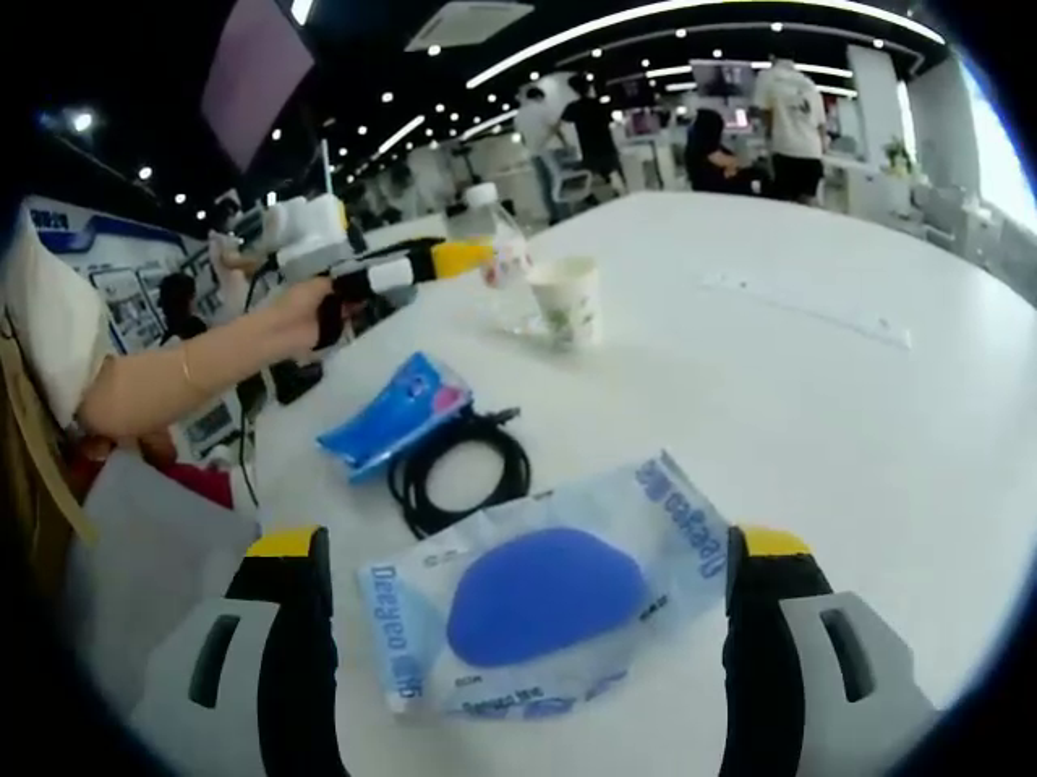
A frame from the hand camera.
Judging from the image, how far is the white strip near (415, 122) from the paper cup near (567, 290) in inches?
204.6 inches

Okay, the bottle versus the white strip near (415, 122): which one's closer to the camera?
the bottle

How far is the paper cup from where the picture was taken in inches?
11.8 inches

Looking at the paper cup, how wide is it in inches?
2.2 inches

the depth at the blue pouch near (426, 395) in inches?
12.0 inches

